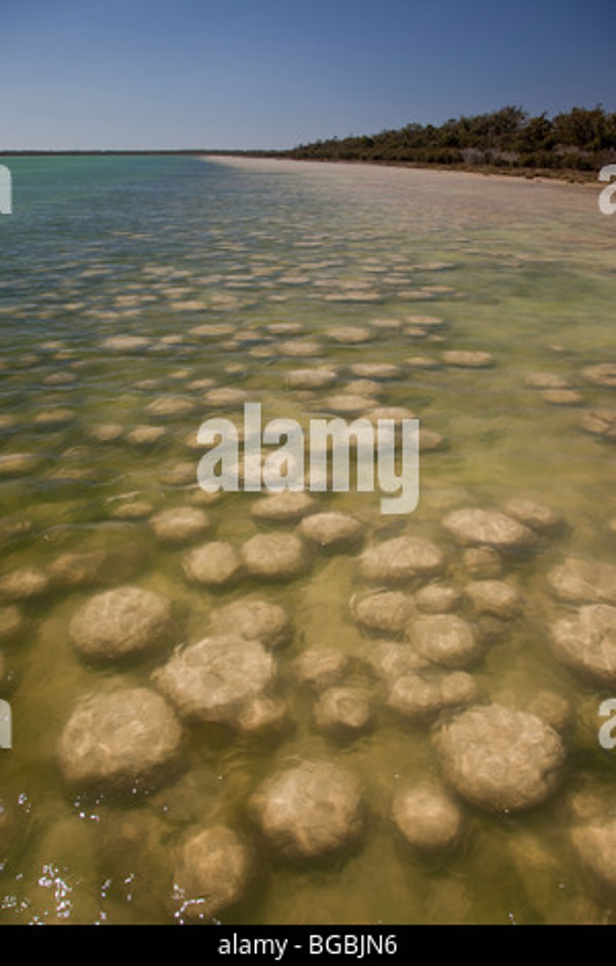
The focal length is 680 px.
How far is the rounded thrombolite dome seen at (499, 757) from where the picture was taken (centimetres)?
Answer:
364.6 centimetres
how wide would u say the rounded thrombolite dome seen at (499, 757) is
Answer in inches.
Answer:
27.6 inches
